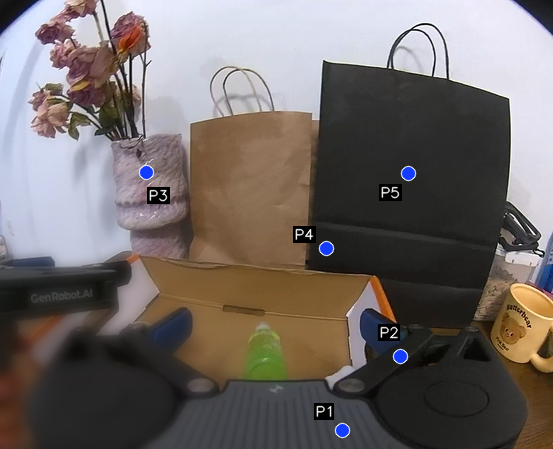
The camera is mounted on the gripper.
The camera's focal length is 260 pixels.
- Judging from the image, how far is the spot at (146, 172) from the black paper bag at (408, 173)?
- 35.5cm
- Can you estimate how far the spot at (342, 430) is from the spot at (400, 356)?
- 3.7cm
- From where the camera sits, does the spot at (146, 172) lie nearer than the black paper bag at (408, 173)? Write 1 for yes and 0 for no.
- 0
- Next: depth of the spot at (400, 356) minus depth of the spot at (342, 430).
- 2.7cm
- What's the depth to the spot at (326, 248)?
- 30.9cm
